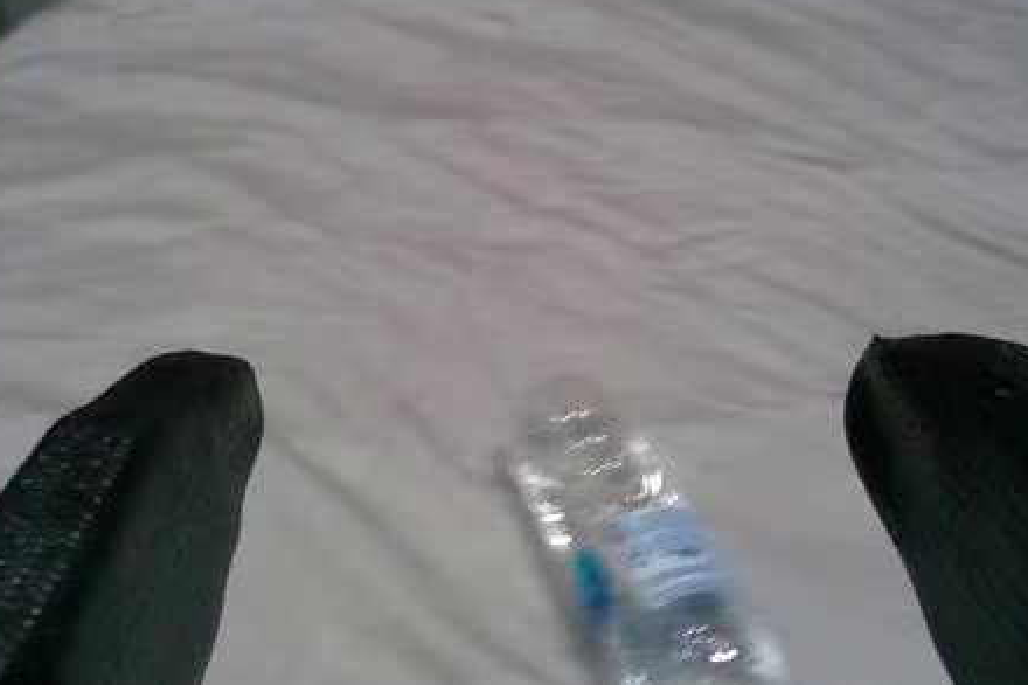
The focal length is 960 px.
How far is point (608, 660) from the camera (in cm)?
35.5
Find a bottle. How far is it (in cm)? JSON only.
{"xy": [664, 648], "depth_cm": 34.6}
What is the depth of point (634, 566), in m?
0.363
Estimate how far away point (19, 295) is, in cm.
54.3
